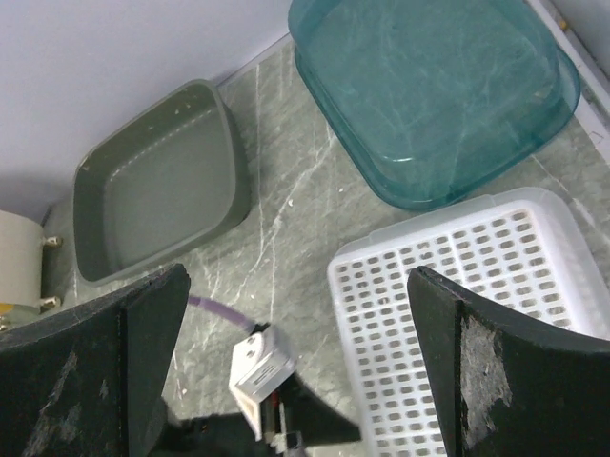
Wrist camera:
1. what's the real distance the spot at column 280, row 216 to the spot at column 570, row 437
47.3 cm
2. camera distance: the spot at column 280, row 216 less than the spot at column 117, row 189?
yes
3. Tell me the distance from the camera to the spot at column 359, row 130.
49.7 cm
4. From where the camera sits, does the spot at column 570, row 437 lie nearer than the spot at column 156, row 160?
yes
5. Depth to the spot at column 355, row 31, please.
53.2 cm
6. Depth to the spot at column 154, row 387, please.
11.6 cm
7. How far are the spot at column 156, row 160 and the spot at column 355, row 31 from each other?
40.2 cm
